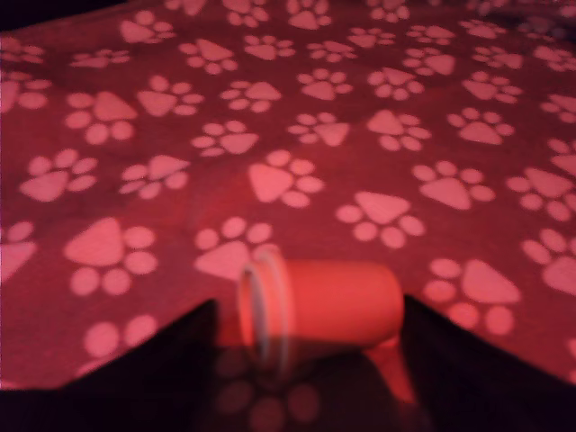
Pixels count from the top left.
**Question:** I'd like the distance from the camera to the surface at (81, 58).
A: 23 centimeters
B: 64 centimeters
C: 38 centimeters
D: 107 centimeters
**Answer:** A

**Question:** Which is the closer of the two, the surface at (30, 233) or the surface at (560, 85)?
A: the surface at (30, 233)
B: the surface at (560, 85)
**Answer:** A

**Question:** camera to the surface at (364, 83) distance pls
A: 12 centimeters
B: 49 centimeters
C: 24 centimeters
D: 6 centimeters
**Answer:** C

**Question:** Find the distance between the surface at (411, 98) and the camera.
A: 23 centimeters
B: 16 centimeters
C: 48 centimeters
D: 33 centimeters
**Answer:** A

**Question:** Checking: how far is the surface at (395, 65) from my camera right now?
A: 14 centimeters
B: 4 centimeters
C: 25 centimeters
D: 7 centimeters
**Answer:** C

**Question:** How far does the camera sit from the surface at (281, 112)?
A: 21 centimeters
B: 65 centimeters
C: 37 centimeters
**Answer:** A

